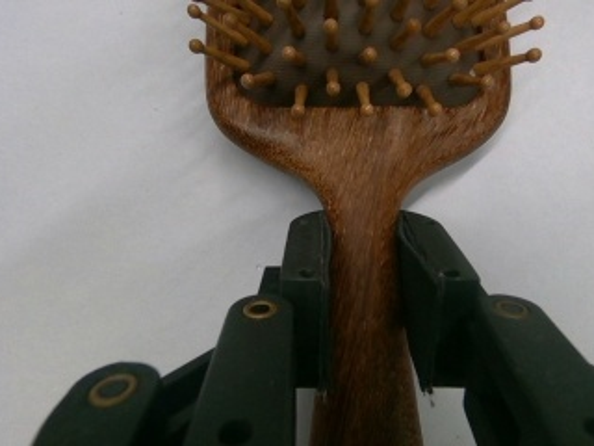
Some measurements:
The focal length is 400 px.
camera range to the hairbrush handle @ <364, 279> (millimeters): 85
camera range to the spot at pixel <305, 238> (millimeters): 84
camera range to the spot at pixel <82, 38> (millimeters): 132
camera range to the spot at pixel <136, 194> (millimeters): 121
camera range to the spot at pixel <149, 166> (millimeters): 122
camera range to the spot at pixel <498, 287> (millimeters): 109
